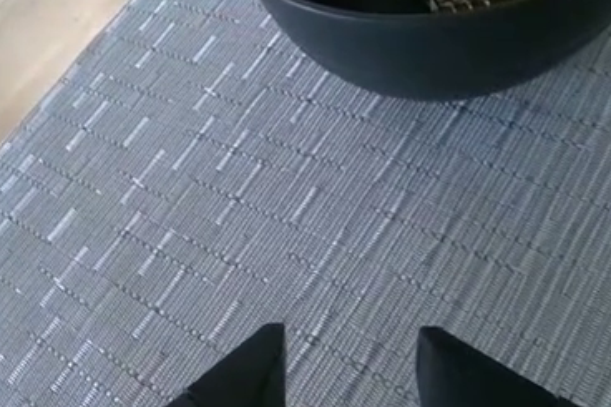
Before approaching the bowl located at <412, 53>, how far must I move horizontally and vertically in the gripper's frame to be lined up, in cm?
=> right by 1.9 centimetres, up by 5.9 centimetres
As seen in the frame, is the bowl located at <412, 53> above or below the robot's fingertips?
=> above
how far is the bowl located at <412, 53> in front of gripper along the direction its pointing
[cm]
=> 6.8 centimetres
